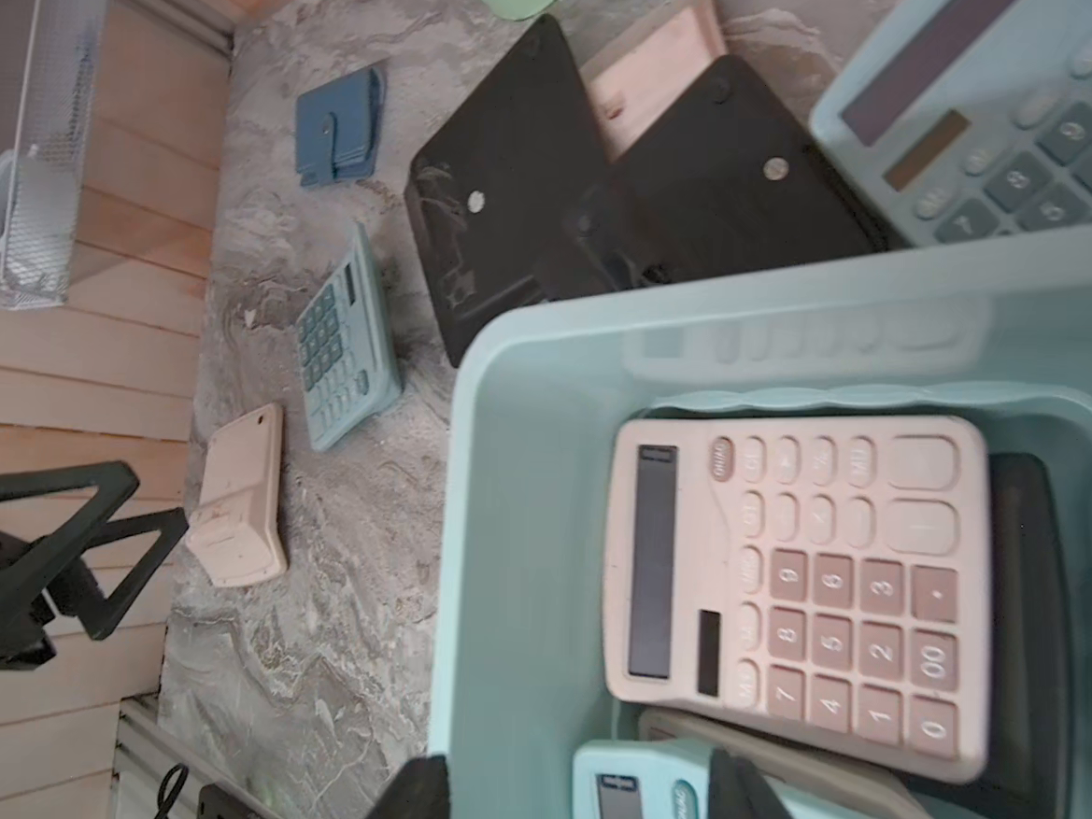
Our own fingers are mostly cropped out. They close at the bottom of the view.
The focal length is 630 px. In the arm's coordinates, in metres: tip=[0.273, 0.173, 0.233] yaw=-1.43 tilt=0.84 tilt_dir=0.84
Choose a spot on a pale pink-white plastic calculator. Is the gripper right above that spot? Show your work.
Pale pink-white plastic calculator: pixel (796, 613)
Where the gripper would land: (858, 638)
Gap right in the picture ≈ -0.022 m
Gap up in the picture ≈ 0.007 m
Picture right, in the arm's axes = (cos(yaw), sin(yaw)) = (cos(-1.43), sin(-1.43)) = (0.140, -0.990)
Picture up, in the arm's axes = (-sin(yaw), cos(yaw)) = (0.990, 0.140)
Move = gap right × picture right + gap up × picture up = -0.022 × (0.140, -0.990) + 0.007 × (0.990, 0.140) = (0.004, 0.023) m
Goal = tip + move = (0.273, 0.173) + (0.004, 0.023) = (0.277, 0.196) m
Length of the move = √(0.004² + 0.023²) = 0.023 m
Lined up (within 0.02 m)? 0.023 ≥ 0.02, so no
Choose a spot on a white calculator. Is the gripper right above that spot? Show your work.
White calculator: pixel (1070, 29)
Where the gripper would land: (858, 638)
Gap right in the picture ≈ 0.081 m
Gap up in the picture ≈ 0.211 m
Picture right, in the arm's axes = (cos(yaw), sin(yaw)) = (cos(-1.43), sin(-1.43)) = (0.140, -0.990)
Picture up, in the arm's axes = (-sin(yaw), cos(yaw)) = (0.990, 0.140)
Move = gap right × picture right + gap up × picture up = 0.081 × (0.140, -0.990) + 0.211 × (0.990, 0.140) = (0.220, -0.051) m
Goal = tip + move = (0.273, 0.173) + (0.220, -0.051) = (0.493, 0.122) m
Length of the move = √(0.220² + (-0.051)²) = 0.226 m
Lined up (within 0.02 m)? 0.226 ≥ 0.02, so no
